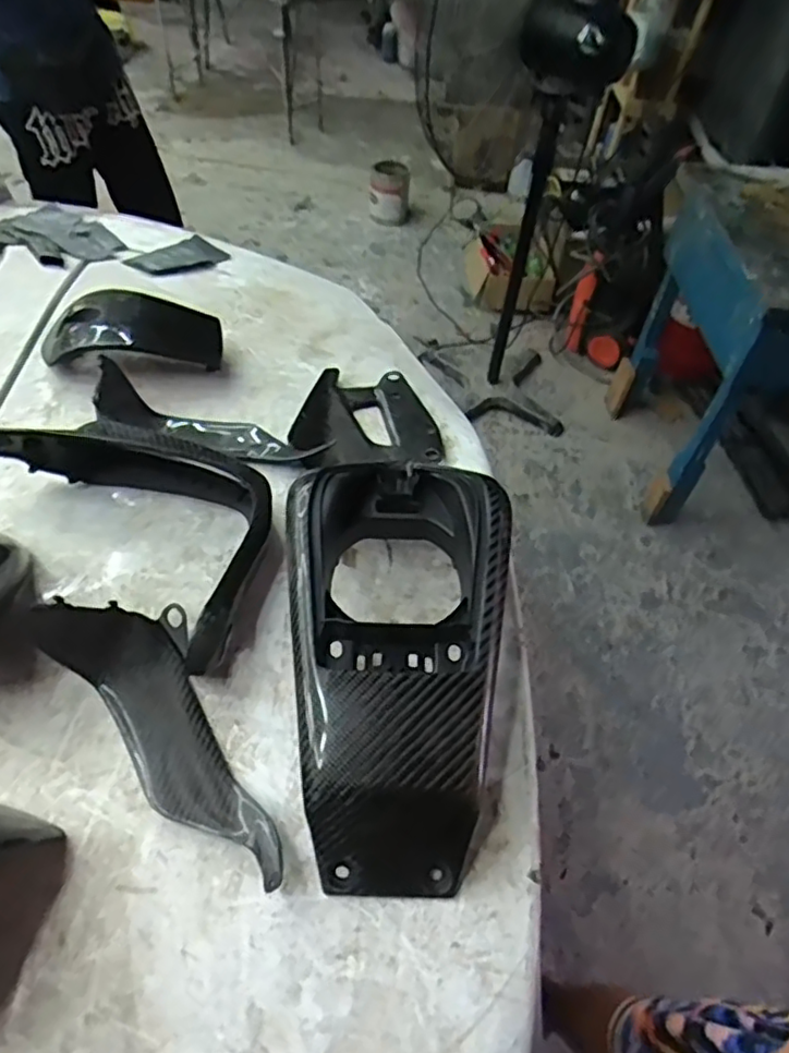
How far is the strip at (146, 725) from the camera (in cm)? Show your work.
Opposite edges: (58, 598), (269, 893)
Actual span ≈ 24.9 cm
Apparent span = √((269 − 58)² + (893 − 598)²) = 363 px
Focal length ≈ 670 px
Depth = focal length × actual span ÷ apparent span = 670 × 24.9 ÷ 363 = 46.0 cm
